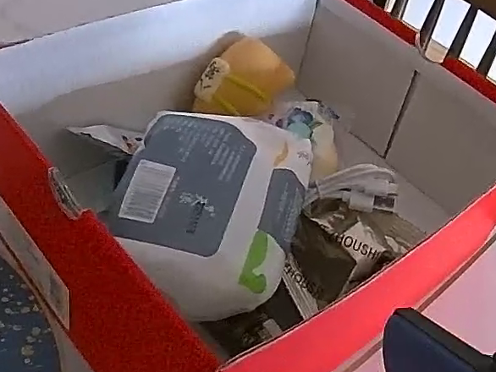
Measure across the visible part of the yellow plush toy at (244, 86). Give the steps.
Actual size ≈ 5.3 cm
Opposite edges: (207, 64), (276, 105)
Apparent size = √((276 − 207)² + (105 − 64)²) = 80 px
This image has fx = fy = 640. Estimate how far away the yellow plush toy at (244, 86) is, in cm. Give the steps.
Distance from the camera = focal length × actual size ÷ apparent size = 640 × 5.3 ÷ 80 = 42.4 cm
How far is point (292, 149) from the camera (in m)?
0.335
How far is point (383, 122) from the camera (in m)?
0.453
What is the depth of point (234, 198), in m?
0.299
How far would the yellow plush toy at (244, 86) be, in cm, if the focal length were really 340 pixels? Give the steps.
Distance from the camera = focal length × actual size ÷ apparent size = 340 × 5.3 ÷ 80 = 22.5 cm
